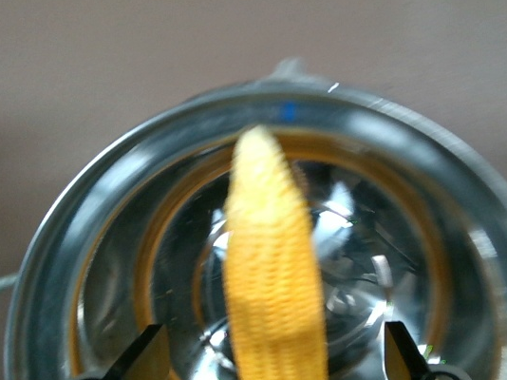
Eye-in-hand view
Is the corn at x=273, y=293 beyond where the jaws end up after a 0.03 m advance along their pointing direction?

no

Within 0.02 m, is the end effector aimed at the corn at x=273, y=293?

yes

